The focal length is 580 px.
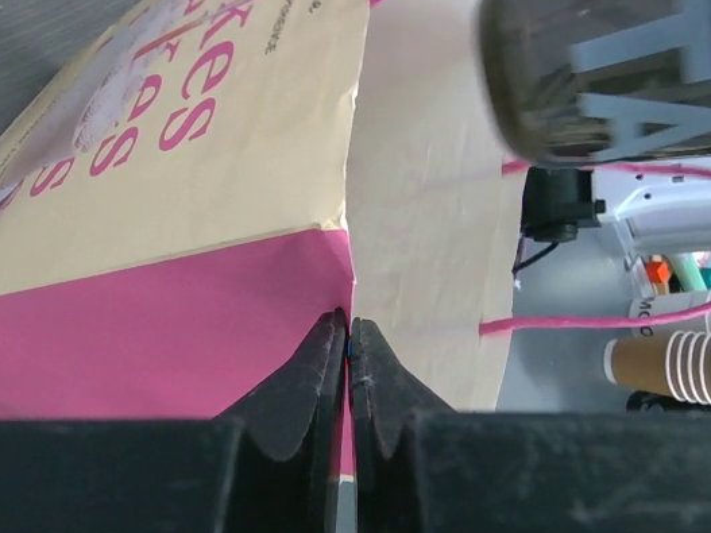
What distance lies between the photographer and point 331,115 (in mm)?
136

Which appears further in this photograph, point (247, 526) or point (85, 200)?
point (85, 200)

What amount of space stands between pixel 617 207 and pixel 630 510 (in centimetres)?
54.2

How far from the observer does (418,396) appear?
0.296 feet

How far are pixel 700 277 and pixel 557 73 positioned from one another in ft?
3.14

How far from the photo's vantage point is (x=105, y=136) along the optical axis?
20.5cm

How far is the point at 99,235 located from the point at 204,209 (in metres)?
0.04

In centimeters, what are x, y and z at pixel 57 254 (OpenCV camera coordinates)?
(-9.0, -0.4, 17.5)

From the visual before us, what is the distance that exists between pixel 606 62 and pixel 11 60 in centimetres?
36.6

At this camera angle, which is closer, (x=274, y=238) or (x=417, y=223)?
(x=274, y=238)

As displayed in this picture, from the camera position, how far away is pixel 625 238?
88.5cm

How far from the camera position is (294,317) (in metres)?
0.14

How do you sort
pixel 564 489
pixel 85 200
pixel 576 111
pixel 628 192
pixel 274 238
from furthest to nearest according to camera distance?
pixel 628 192 → pixel 85 200 → pixel 576 111 → pixel 274 238 → pixel 564 489

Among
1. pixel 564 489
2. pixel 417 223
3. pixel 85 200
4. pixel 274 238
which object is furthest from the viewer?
pixel 417 223

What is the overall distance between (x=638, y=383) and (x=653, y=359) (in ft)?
0.15

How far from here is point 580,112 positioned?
14.8 centimetres

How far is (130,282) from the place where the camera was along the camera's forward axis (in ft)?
0.50

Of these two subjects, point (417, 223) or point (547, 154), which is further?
point (417, 223)

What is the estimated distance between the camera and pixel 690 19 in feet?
0.43

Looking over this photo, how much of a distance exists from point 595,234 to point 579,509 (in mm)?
868

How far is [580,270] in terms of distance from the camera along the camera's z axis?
0.80m

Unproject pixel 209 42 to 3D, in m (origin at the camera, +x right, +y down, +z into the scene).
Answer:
(-0.050, -0.077, 0.198)

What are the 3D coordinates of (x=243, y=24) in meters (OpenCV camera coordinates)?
(-0.037, -0.079, 0.189)
